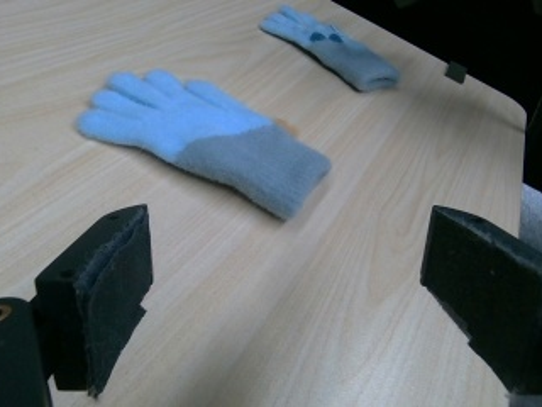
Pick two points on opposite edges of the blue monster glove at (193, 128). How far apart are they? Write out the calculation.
Real span: about 13.0 cm
Edge pixels: (101, 90), (316, 180)
Span in pixels = sqrt((316 - 101)^2 + (180 - 90)^2) = 233 px
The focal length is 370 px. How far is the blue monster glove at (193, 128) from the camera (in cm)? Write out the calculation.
Distance = focal length * real span / span in pixels = 370 * 13.0 / 233 = 20.6 cm
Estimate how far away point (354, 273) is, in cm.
18.0
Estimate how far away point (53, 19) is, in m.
0.251
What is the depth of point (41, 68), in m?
0.214
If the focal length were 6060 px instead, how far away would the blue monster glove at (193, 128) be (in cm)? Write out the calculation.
Distance = focal length * real span / span in pixels = 6060 * 13.0 / 233 = 338.1 cm
